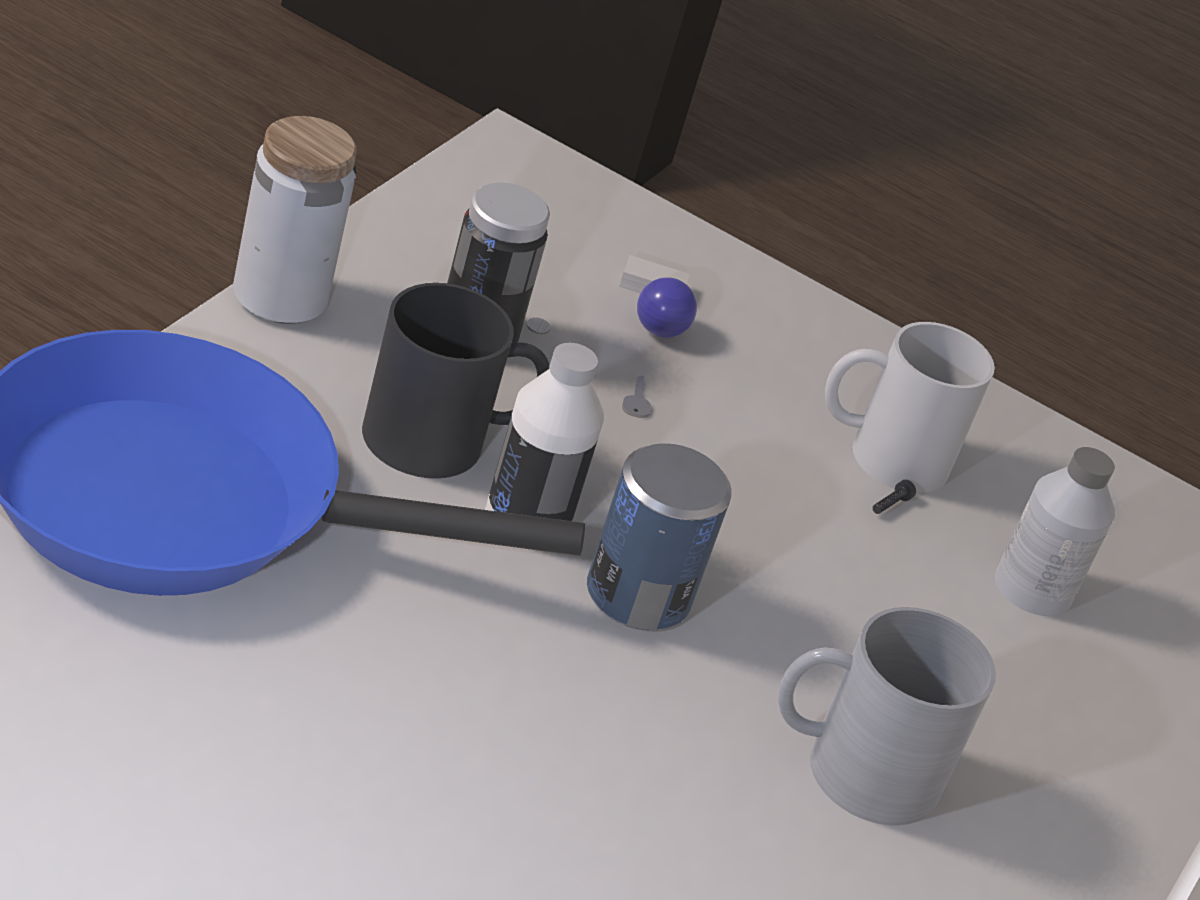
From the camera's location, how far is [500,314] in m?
1.75

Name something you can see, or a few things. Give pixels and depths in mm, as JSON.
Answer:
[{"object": "bolt", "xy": [900, 493], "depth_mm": 1856}, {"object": "jar", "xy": [502, 247], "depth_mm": 1812}]

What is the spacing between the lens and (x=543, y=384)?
1667 millimetres

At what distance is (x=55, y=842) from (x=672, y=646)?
0.45 m

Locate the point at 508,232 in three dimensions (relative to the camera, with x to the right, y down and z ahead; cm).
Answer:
(-6.6, -15.6, 180.5)

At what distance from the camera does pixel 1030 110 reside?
3.67 m

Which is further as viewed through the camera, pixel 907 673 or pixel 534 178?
pixel 534 178

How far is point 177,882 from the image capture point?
143.5 centimetres

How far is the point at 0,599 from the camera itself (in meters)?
1.57

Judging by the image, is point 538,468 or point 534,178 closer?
point 538,468

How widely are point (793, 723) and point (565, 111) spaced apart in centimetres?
172.7

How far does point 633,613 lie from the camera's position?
5.503ft

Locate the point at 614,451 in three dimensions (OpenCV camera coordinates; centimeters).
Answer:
(1.1, 0.1, 183.1)

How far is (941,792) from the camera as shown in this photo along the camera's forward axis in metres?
1.61

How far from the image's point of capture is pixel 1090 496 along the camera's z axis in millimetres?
1750

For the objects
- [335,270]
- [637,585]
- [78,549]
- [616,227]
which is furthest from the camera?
[616,227]

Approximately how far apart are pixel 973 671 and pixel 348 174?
0.57 metres

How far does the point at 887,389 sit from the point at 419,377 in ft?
1.19
